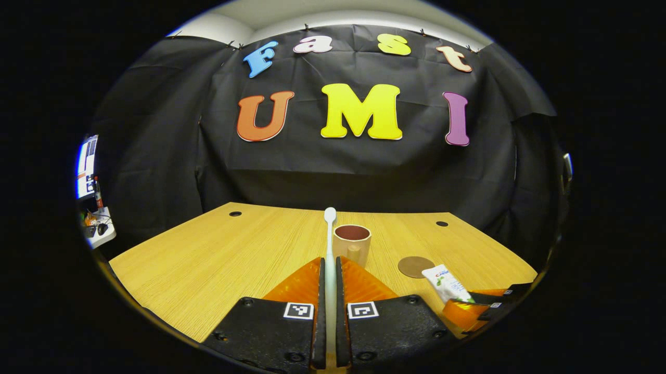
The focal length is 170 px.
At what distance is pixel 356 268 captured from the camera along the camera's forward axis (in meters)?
0.114

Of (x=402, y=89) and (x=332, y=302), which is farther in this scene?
(x=402, y=89)

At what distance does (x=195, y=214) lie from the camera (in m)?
0.653

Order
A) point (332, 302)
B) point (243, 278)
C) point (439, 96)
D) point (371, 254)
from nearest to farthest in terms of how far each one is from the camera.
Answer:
point (332, 302)
point (243, 278)
point (371, 254)
point (439, 96)

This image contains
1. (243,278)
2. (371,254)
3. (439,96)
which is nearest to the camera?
(243,278)

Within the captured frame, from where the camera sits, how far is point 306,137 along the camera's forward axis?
63.5 centimetres

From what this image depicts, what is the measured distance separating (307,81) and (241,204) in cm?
70.4

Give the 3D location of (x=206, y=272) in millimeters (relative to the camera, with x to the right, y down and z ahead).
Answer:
(-241, 180, 217)

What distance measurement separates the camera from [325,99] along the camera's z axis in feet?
1.982

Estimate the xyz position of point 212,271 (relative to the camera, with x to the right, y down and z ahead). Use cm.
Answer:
(-23.0, 17.8, 22.7)

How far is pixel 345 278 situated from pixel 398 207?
0.631 metres

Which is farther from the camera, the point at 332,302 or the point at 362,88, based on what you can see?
the point at 362,88

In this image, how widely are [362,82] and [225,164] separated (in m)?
0.749

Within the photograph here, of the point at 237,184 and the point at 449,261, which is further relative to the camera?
the point at 237,184

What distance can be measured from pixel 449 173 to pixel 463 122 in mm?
280

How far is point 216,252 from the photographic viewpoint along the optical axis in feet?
0.968

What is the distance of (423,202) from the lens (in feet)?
2.123

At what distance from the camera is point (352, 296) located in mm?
75

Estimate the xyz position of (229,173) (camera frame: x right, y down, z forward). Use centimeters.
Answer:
(-47.0, -9.5, 67.3)

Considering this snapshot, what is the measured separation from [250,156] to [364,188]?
51.0 cm

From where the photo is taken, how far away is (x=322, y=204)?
0.691 meters

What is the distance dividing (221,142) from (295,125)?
1.223 feet

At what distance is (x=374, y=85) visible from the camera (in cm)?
55.6
